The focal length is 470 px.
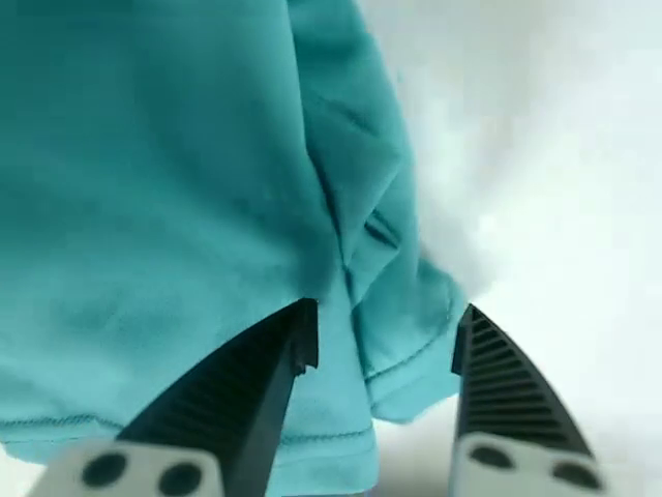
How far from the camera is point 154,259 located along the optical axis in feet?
0.46

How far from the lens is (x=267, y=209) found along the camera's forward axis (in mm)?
133

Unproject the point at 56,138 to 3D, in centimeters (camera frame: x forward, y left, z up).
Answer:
(12.5, 7.6, 3.0)

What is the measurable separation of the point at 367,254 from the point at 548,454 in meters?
0.07

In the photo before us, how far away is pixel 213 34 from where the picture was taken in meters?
0.12

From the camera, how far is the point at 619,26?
4.96 inches

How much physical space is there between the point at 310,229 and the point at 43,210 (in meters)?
0.07

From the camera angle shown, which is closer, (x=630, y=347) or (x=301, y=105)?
(x=301, y=105)

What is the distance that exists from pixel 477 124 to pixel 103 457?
121 millimetres

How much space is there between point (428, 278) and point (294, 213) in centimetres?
4.9

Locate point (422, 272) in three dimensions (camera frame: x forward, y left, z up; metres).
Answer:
(0.150, -0.026, -0.008)

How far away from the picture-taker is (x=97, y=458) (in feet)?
0.24

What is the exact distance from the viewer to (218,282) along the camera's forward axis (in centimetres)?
14.4

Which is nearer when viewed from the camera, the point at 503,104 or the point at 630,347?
the point at 503,104

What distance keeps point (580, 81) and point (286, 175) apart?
0.09m

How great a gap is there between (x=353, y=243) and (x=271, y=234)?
0.02 metres

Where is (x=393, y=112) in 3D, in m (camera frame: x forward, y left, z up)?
(0.128, -0.014, 0.037)

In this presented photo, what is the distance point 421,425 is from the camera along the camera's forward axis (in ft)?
0.60

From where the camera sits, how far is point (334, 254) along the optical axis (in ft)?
0.45

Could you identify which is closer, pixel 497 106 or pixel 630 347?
pixel 497 106

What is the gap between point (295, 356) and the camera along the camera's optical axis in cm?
12.0
